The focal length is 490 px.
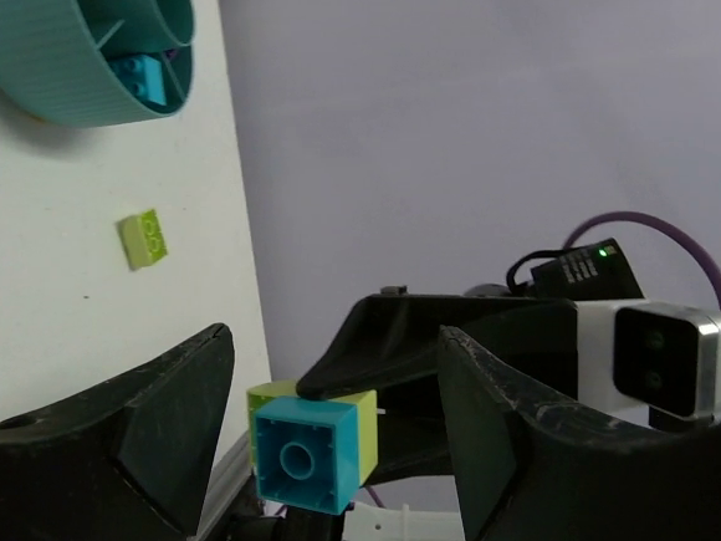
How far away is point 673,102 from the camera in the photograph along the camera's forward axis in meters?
0.690

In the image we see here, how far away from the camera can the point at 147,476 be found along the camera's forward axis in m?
0.087

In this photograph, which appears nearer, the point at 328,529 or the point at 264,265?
the point at 328,529

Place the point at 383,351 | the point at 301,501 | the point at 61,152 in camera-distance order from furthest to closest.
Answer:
the point at 61,152 → the point at 383,351 → the point at 301,501

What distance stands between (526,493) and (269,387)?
13.2 centimetres

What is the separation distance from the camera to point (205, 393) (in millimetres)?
120

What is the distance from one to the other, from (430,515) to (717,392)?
39.3 cm

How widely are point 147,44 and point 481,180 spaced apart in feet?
1.742

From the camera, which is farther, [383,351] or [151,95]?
[151,95]

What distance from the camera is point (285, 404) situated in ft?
0.554

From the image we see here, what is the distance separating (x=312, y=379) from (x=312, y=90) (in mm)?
667

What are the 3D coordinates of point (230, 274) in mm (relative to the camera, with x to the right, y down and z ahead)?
(-177, 5, 661)

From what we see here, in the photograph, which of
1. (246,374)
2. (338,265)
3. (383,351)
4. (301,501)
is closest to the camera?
(301,501)

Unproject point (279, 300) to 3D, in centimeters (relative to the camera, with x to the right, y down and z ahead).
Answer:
(-13.5, 5.0, 80.7)

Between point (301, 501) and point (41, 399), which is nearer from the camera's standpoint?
point (301, 501)

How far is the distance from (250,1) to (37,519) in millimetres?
843

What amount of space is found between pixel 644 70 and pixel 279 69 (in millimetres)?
533

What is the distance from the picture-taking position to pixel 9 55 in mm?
281

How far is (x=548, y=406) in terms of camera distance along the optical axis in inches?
3.32

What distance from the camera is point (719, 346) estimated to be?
193 millimetres

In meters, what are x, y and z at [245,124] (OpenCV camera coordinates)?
(-0.184, -0.233, 0.781)

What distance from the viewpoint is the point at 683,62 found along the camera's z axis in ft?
2.240

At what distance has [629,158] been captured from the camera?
0.706 metres
